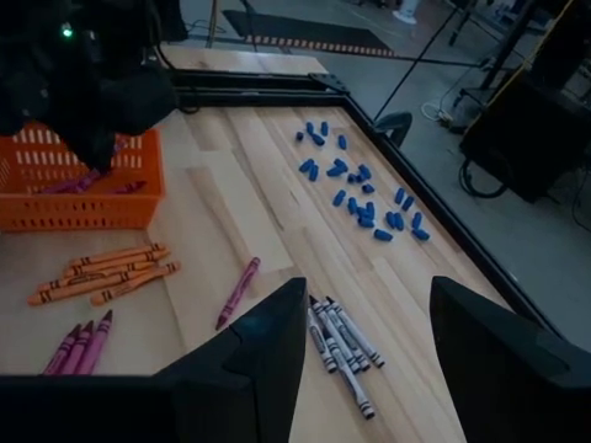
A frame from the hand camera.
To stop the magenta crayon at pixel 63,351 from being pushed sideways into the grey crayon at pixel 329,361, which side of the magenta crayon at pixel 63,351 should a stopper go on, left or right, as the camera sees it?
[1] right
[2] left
1
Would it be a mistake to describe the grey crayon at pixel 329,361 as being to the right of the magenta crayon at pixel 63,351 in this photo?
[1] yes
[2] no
2
